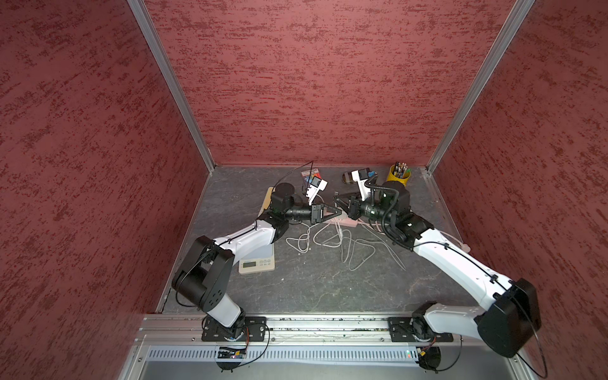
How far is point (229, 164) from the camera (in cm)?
127.4
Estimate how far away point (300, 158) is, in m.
1.232
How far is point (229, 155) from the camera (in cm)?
121.6
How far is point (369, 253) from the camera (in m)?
0.929
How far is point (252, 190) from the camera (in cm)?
113.3
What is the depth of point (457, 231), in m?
1.051
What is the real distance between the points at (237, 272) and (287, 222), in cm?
35.0
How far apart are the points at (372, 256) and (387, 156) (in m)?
0.557
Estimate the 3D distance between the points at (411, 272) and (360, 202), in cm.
43.6
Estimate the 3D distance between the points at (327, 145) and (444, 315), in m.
0.828
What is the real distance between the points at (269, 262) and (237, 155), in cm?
61.3
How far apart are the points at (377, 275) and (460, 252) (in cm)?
43.2
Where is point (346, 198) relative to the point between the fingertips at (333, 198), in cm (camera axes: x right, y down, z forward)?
3.4, -0.2, -4.8
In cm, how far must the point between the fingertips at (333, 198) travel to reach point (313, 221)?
10.2
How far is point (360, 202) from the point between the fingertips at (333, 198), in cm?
10.4
